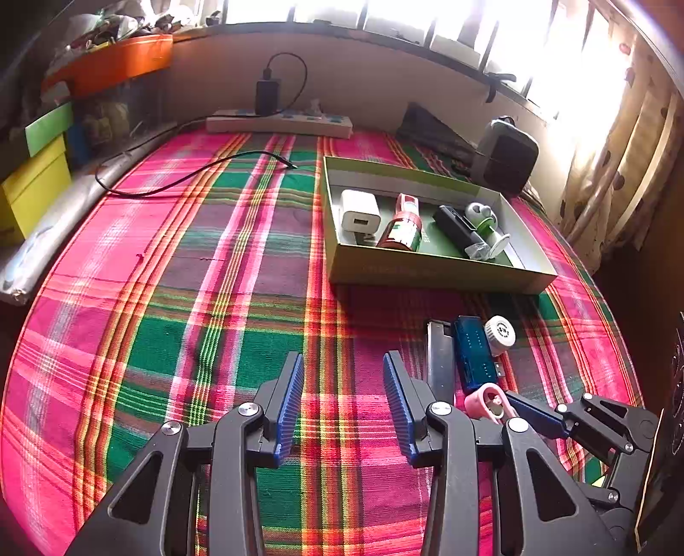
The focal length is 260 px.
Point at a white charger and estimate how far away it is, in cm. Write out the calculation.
Position in the image: (359, 209)
Opposite edges: (340, 209), (379, 213)
Size in the image = sqrt((379 - 340)^2 + (213 - 209)^2) = 39 px
Real size ≈ 3.3 cm
Distance from the camera = focal length * real size / size in the image = 260 * 3.3 / 39 = 22.0 cm
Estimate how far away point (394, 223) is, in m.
0.197
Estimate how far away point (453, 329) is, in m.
0.173
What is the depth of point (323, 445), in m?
0.120
